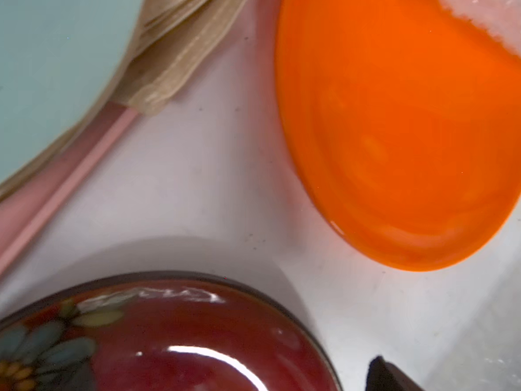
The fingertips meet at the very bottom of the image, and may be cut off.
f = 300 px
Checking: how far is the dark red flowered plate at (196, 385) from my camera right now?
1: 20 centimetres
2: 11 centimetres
2: 11 centimetres
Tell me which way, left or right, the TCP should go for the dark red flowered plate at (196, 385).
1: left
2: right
1: left
